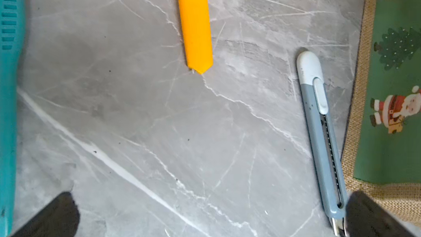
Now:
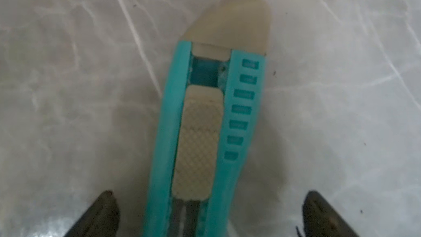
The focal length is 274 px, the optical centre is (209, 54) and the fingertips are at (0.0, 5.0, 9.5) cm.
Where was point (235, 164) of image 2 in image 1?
[12, 51]
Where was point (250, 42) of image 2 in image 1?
out of view
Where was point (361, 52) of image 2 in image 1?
out of view
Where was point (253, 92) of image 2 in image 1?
[15, 13]
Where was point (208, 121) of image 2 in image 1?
out of view
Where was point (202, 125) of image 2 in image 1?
out of view
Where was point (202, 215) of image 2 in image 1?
out of view
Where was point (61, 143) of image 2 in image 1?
out of view
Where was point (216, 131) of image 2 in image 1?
out of view
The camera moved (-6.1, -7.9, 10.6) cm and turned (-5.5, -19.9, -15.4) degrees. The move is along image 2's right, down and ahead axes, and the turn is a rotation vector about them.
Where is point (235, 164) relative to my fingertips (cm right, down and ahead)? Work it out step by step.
In image 1: (12, 51)
Lens distortion: small
Without the rotation = (12, 51) rotated by (5.5, 19.9, 15.4) degrees = (139, -6)
Disparity in y = -6 - 164 = -170 px
Pixels from centre = -6 - 54 = -60 px
Depth = (focal length * move down - pixels from centre * move ahead) / disparity = (274 * (-7.9) - (-60) * 10.6) / (-170) = (-2164.6 - (-636)) / (-170) = -1528.6 / (-170) = 9.0 cm
Right of the camera ≈ 0.9 cm
Down from the camera ≈ 3.4 cm
Offset = (right, down, depth) - fingertips = (0.9, 3.4, 9.0) - (0.0, 5.0, 9.5) = (0.9, -1.6, -0.5) cm
Between the fingers? maybe
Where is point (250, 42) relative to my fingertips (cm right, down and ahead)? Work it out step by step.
In image 1: out of view, so can't triangulate
Depth by eye ≈ 9.7 cm
Right of the camera = (x - centre x) * depth / focal length = (250 - 209) * 9.7 / 274 = 1.5 cm
Down from the camera = (y - centre y) * depth / focal length = (42 - 54) * 9.7 / 274 = -0.4 cm
Offset = (right, down, depth) - fingertips = (1.5, -0.4, 9.7) - (0.0, 5.0, 9.5) = (1.5, -5.4, 0.2) cm
Between the fingers? no
